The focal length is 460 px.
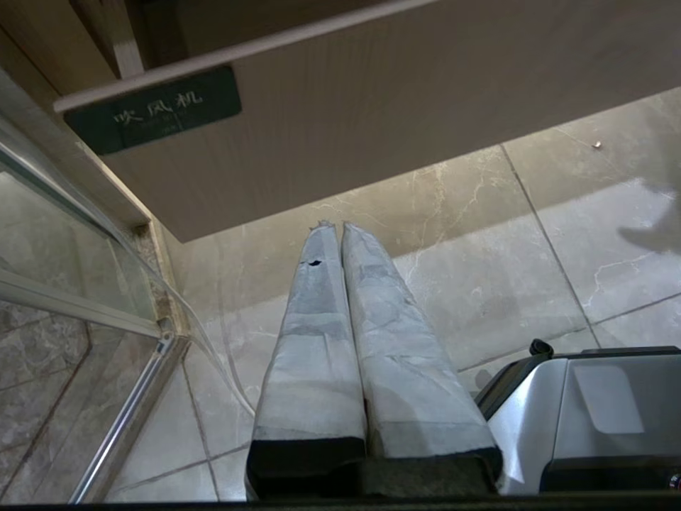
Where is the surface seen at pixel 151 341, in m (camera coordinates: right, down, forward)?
(-0.249, 0.113, 0.573)

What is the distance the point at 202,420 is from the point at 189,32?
1.532 ft

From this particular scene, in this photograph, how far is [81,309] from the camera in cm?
36.3

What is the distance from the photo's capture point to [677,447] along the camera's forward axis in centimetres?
41.6

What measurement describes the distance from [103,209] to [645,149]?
31.61 inches

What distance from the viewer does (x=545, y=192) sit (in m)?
0.73

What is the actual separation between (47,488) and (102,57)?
501mm

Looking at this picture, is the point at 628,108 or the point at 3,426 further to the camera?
the point at 628,108

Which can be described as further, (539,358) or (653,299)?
(653,299)

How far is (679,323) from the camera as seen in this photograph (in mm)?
694

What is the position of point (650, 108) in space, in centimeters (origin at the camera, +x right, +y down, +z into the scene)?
(49.2, -23.4, 78.5)

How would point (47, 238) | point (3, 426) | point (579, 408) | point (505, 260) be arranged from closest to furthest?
point (47, 238), point (579, 408), point (3, 426), point (505, 260)

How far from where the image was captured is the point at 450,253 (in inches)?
27.42

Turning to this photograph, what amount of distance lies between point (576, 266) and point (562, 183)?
0.13 m

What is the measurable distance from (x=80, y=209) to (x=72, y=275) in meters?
0.10

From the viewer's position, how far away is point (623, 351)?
439mm

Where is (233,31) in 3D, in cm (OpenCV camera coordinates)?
(-10.8, -22.3, 45.1)

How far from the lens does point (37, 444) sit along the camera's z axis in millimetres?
529

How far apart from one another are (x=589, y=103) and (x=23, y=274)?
0.52 meters

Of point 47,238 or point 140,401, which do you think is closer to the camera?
point 47,238

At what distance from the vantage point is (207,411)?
1.945ft

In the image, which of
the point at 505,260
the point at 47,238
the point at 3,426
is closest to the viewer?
the point at 47,238

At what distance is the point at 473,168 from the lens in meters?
0.73
